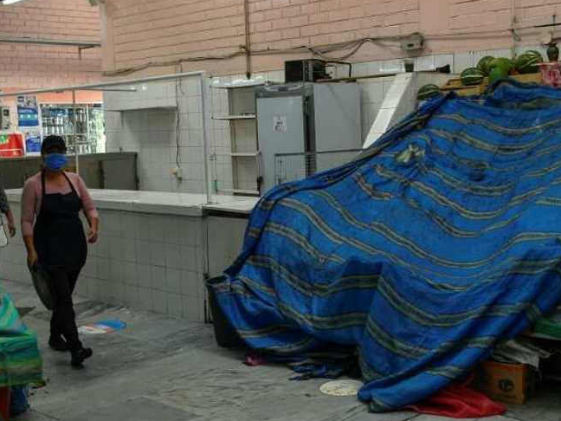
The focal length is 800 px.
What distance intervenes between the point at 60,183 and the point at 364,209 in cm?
210

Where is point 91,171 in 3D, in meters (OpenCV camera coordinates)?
(-2.47, -0.52, 10.62)

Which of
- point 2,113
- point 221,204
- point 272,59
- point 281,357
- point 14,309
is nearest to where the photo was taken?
point 14,309

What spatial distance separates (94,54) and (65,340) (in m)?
10.6

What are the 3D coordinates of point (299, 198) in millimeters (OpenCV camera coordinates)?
(131, -81, 5590)

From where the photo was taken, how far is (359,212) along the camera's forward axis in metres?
5.34

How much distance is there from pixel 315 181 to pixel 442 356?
1.84 meters

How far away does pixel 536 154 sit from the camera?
5205 millimetres

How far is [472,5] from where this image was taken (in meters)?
7.55

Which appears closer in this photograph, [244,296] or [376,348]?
[376,348]

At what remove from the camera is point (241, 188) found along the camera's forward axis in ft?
32.1

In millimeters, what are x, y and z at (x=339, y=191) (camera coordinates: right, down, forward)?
(416, -130, 5597)

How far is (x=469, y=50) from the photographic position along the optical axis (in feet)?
24.8

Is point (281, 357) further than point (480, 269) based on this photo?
Yes

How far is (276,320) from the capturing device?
5343 millimetres

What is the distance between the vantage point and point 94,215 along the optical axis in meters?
5.83

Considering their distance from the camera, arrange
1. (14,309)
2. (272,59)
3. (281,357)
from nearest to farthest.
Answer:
(14,309), (281,357), (272,59)

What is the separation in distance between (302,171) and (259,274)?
118 inches

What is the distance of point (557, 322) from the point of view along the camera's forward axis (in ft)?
14.0

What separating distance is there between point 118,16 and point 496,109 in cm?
733

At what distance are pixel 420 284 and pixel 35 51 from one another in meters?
12.2

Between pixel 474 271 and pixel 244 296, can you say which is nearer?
pixel 474 271

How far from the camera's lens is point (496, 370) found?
4376 millimetres
